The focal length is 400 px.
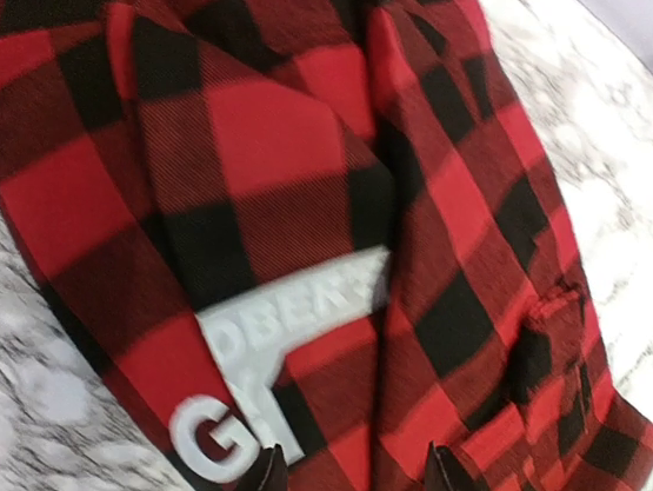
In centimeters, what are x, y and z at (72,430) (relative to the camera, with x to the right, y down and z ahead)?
(-9.8, 6.9, 11.9)

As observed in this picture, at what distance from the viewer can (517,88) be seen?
234 mm

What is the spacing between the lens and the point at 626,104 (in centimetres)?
32.6

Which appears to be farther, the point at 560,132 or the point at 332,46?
the point at 560,132

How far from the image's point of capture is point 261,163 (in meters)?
0.123

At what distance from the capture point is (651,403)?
32.6cm

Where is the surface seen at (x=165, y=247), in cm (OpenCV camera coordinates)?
(-5.6, 0.1, 13.1)

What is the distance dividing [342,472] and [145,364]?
0.312ft

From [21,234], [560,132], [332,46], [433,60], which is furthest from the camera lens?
[560,132]

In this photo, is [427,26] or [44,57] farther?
[427,26]

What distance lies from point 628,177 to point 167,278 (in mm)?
402

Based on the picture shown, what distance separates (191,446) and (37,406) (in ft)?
0.206

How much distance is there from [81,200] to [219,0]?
9.0 cm

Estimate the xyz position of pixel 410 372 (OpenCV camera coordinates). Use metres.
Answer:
(0.033, 0.051, 0.152)

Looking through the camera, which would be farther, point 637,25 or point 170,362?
point 637,25

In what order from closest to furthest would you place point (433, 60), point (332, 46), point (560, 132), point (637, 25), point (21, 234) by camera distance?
point (21, 234), point (332, 46), point (433, 60), point (560, 132), point (637, 25)

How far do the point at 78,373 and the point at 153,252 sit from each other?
5.5cm

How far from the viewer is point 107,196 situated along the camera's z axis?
0.408ft

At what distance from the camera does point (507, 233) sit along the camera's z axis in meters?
0.188

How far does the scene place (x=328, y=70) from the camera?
0.151m

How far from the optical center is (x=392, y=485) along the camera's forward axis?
0.157m

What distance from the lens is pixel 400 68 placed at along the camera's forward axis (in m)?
0.151

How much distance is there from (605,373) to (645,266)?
0.460ft
